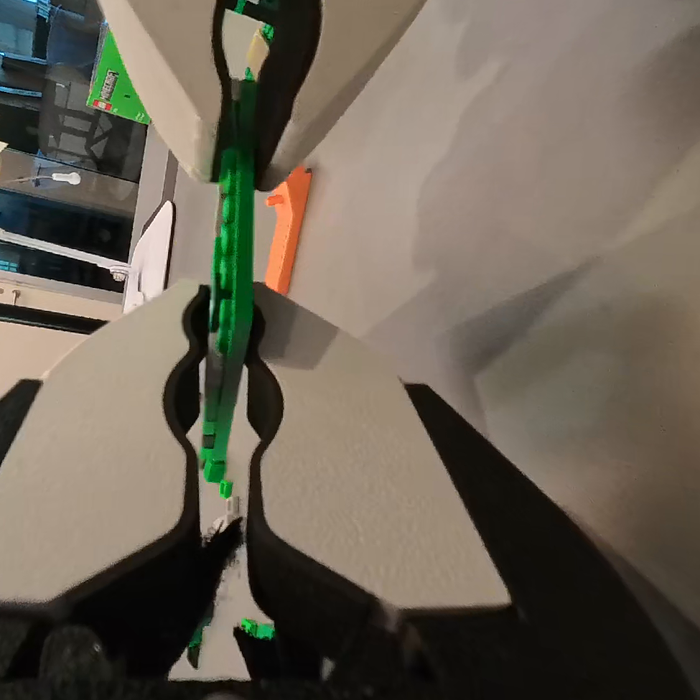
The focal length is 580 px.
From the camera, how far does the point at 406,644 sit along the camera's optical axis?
2.58 inches

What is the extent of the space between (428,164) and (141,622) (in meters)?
0.152

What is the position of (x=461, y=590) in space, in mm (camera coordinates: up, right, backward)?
(-27, 11, -71)

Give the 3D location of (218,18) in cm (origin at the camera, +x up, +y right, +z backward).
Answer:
(5.6, -2.3, -9.3)

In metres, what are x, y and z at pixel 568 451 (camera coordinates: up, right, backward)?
(-0.019, 0.040, -0.129)

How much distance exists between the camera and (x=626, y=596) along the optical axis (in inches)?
2.94

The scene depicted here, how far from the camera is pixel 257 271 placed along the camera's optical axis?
0.287 meters

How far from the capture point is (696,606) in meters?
0.107

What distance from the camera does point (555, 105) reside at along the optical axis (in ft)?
0.480

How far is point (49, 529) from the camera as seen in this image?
65mm

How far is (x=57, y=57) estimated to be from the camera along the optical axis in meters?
3.660

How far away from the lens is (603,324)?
12.8cm

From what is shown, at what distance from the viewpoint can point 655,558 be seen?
11.3cm
